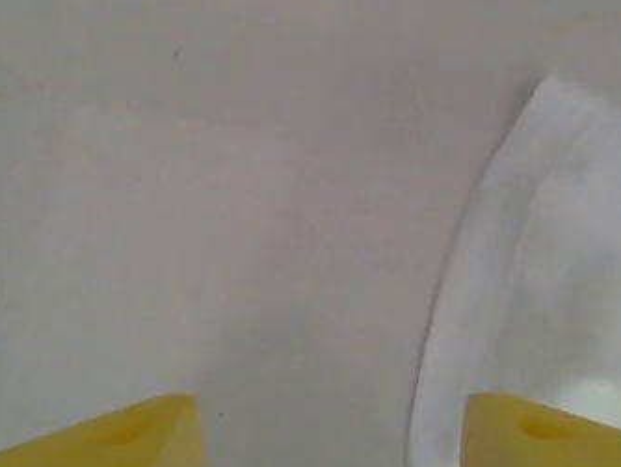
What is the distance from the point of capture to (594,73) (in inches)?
9.09

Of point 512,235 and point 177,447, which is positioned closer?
point 177,447

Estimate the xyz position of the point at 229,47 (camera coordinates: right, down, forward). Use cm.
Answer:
(-2.6, -5.9, 22.7)

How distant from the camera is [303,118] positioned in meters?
0.23

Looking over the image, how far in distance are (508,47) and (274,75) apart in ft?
0.25

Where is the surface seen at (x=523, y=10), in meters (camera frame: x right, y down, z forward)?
(0.070, -0.073, 0.233)

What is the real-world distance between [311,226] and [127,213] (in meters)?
0.06

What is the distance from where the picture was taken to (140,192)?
219mm

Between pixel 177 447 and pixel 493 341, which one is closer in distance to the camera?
pixel 177 447

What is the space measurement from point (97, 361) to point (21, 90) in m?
0.09

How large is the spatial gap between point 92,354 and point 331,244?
75 mm

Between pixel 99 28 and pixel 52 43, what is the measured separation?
0.01m

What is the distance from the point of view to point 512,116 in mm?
228

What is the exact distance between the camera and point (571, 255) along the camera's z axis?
221 mm

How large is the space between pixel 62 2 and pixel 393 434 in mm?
166

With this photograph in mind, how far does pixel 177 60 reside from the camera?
0.23 m

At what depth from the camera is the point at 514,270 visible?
220 mm

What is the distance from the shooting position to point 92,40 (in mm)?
226

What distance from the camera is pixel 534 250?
22.1 centimetres

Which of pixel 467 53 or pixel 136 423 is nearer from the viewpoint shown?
pixel 136 423

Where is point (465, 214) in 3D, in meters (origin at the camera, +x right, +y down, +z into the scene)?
(0.047, -0.006, 0.222)
